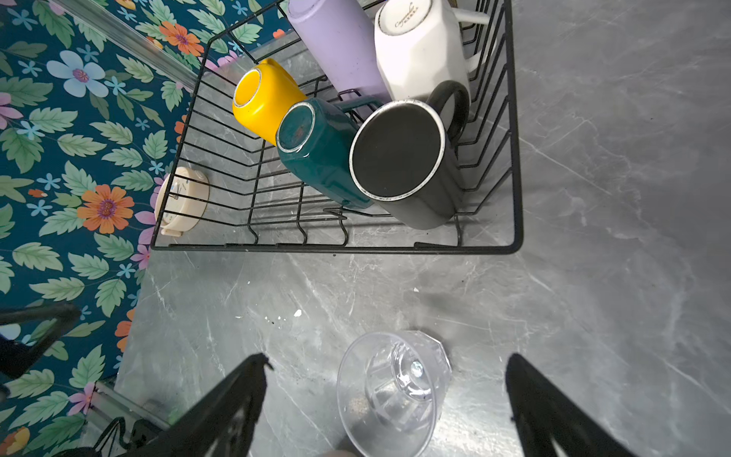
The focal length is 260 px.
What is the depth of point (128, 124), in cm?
63.2
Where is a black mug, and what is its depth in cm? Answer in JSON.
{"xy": [404, 170], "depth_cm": 19.1}
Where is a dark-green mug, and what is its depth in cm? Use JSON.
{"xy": [316, 134], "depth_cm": 21.9}
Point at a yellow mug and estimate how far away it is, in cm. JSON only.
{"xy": [267, 92], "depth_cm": 30.3}
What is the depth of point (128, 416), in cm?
47.6
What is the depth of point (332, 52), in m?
0.264
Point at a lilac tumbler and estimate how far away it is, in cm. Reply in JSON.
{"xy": [333, 26], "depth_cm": 24.4}
